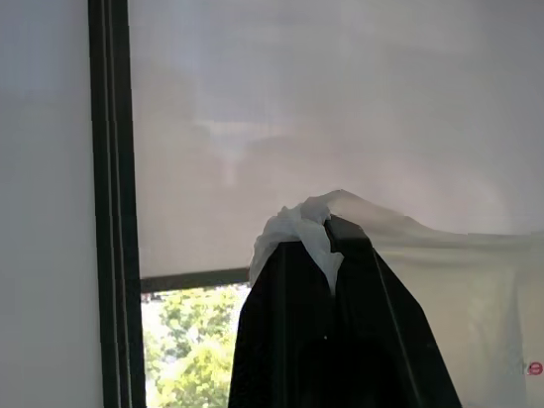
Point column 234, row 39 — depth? 78.1 cm.
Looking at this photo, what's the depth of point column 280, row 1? 80.2 cm.
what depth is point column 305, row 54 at 80.2 cm.
